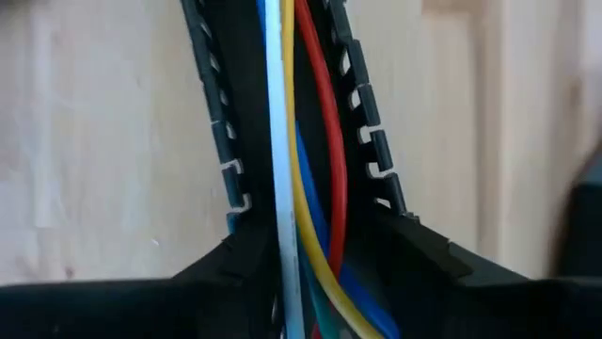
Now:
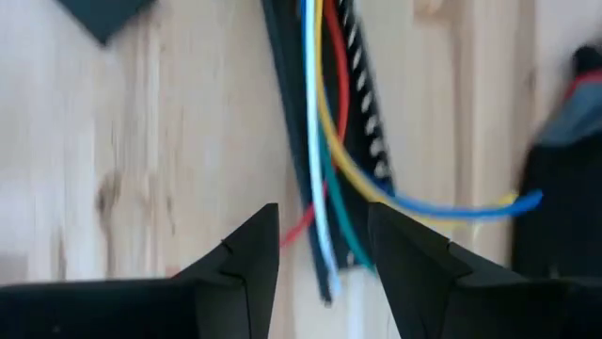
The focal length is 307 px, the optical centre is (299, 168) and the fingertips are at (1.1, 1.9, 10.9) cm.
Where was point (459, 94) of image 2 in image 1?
[481, 110]
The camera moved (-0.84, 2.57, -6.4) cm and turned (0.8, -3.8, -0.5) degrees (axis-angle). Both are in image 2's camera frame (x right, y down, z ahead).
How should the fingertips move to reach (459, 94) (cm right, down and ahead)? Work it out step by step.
In image 1: (481, 110)
Lens distortion: small
Without the rotation = (481, 110) rotated by (-0.8, 3.8, 0.5) degrees = (510, 114)
Disparity in x = 510 - 459 = 51 px
Pixels from centre = 510 - 299 = 211 px
Depth = (focal length * move right - pixels from centre * move ahead) / disparity = (307 * (-0.84) - 211 * (-6.4)) / 51 = (-257.88 - (-1350.4)) / 51 = 1092.52 / 51 = 21.4 cm
Right of the camera ≈ 11.3 cm
Down from the camera ≈ -5.2 cm
From the fingertips = (right, down, depth) - fingertips = (11.3, -5.2, 21.4) - (1.1, 1.9, 10.9) = (10.2, -7.1, 10.5) cm
Between the fingers? no
